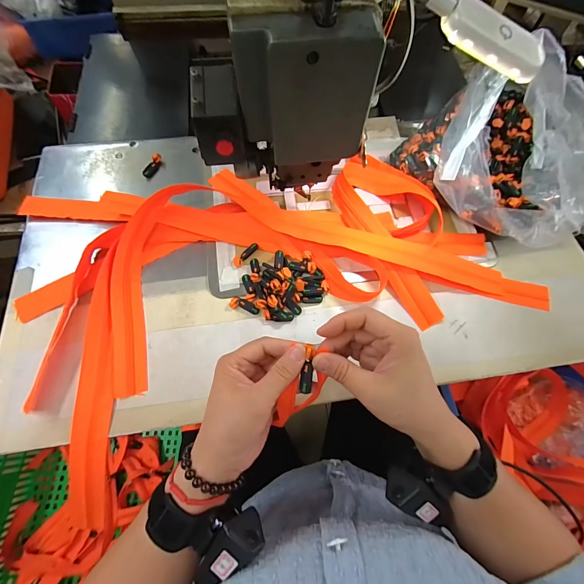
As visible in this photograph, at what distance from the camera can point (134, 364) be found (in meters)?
0.337

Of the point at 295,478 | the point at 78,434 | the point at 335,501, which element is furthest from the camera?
the point at 295,478

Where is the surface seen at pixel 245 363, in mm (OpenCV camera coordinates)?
(-42, 65, 280)

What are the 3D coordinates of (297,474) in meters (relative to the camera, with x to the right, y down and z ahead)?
(0.009, 0.278, 0.469)

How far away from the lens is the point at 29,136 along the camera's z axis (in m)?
0.627

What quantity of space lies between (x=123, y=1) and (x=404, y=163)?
568 millimetres

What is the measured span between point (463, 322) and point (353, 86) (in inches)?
11.28

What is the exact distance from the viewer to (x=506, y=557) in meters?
0.268

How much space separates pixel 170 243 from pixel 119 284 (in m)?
0.081

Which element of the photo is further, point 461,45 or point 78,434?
point 78,434

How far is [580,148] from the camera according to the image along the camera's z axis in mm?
326

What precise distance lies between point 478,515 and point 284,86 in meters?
0.398

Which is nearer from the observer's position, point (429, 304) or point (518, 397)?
point (429, 304)

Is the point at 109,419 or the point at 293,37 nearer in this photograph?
the point at 293,37

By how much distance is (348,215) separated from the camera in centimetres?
39.3

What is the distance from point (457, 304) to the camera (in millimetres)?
374

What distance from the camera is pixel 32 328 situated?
357mm

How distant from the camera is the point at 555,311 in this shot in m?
0.377

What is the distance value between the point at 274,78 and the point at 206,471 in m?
0.301

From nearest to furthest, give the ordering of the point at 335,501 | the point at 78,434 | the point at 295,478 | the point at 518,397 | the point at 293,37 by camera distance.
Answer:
1. the point at 293,37
2. the point at 78,434
3. the point at 335,501
4. the point at 295,478
5. the point at 518,397

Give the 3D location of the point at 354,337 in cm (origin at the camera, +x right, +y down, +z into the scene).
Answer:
(5.8, 4.2, 28.1)

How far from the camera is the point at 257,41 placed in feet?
0.674

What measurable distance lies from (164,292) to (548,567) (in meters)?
0.457
